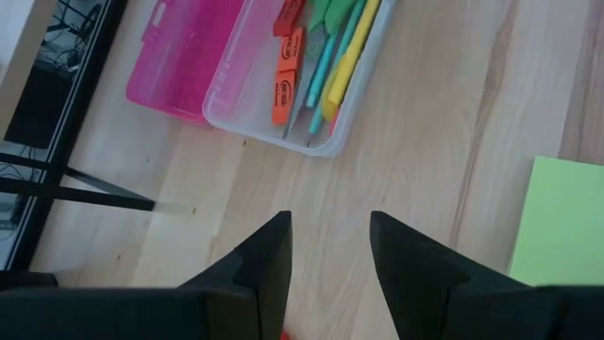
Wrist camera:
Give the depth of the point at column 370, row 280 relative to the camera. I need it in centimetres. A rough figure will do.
Around 21 cm.
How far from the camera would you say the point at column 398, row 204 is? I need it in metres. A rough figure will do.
Around 0.21 m.
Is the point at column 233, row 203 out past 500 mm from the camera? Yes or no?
No.
